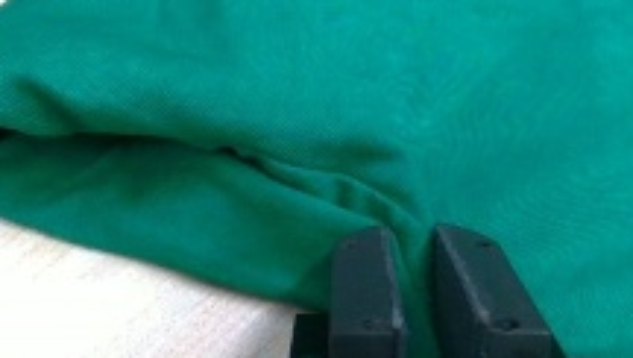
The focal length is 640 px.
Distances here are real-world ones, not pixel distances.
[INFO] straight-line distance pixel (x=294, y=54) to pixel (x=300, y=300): 5.1cm
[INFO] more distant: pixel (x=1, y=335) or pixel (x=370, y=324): pixel (x=1, y=335)
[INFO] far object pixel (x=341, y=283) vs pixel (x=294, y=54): pixel (x=294, y=54)
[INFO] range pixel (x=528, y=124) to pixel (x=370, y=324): 6.2cm
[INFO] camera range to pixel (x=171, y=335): 10.7cm
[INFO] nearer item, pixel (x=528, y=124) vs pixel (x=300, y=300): pixel (x=300, y=300)
